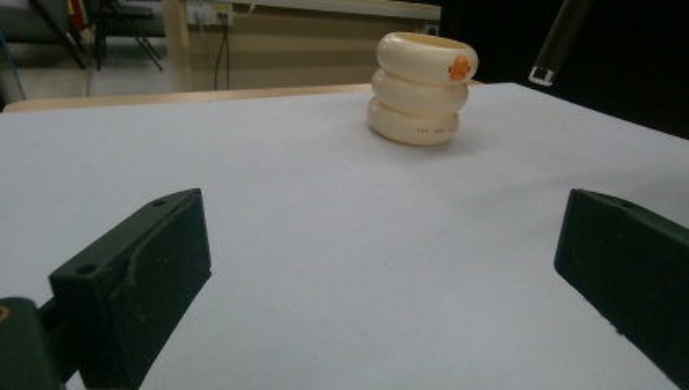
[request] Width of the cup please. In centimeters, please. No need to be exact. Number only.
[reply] 10
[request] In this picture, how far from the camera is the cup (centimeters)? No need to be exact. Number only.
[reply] 34
